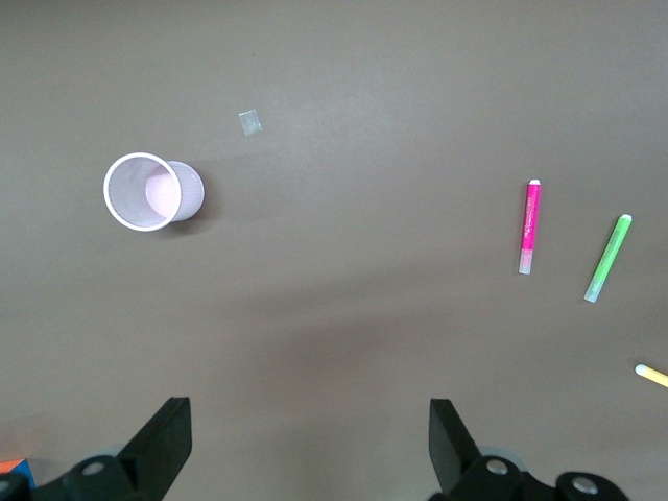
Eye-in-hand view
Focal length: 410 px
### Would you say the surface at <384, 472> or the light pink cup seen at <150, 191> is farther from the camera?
The surface at <384, 472> is the farther one.

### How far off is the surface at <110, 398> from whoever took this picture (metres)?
0.611 metres or so.

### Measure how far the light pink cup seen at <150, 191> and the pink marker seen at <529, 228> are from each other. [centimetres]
My estimate is 52.7 centimetres.

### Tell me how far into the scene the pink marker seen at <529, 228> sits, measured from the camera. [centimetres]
Estimated at 56.4 centimetres.

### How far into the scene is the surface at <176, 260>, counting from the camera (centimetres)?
About 57.8 centimetres from the camera.

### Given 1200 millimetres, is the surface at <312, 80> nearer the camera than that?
Yes.

